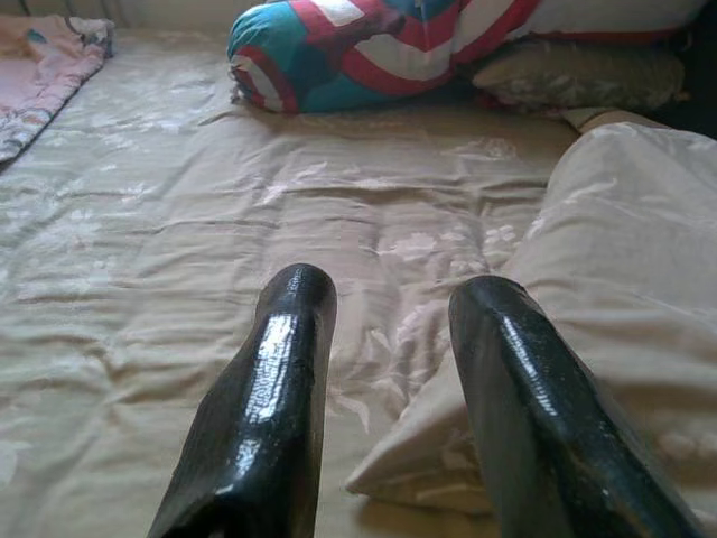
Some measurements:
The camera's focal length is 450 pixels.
Query: Give the true size of the pillow at (533, 73) along its longest axis. In cm, please.
Result: 43.3
Query: How wide is the pillow at (533, 73) from the gripper's point of view? In cm, please.
Result: 11.6
